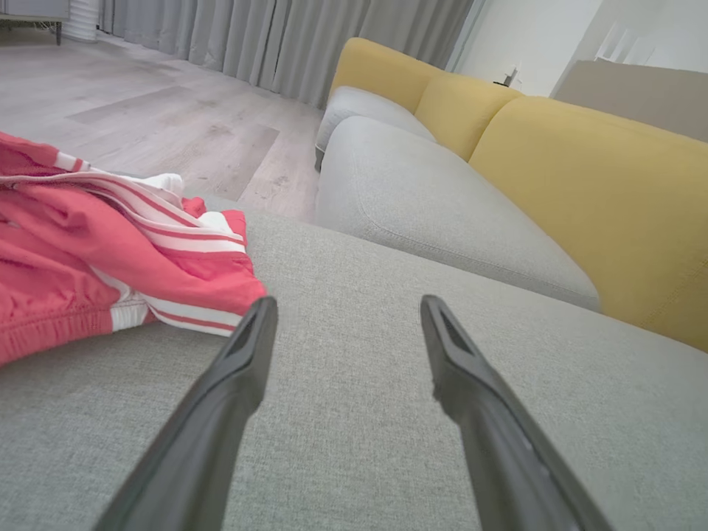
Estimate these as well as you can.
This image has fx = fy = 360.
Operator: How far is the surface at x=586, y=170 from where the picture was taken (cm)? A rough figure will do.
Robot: 96 cm
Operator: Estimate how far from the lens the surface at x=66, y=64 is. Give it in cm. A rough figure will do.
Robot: 191 cm
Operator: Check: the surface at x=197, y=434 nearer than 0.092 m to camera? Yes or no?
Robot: yes
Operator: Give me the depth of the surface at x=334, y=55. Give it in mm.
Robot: 3299 mm
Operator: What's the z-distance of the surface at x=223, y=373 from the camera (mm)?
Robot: 76 mm
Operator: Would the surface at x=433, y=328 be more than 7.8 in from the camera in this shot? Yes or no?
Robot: no
